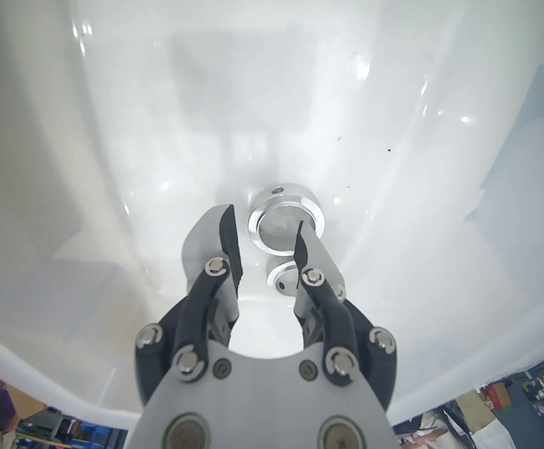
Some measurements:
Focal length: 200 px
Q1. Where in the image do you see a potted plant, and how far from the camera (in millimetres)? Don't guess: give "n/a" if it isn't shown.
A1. n/a

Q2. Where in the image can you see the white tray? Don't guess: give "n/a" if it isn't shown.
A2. [383, 127]

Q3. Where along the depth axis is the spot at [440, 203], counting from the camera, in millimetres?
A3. 135 mm.

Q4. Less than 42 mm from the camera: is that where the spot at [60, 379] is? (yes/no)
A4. No.

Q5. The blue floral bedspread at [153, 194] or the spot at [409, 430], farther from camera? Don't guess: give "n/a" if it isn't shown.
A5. n/a

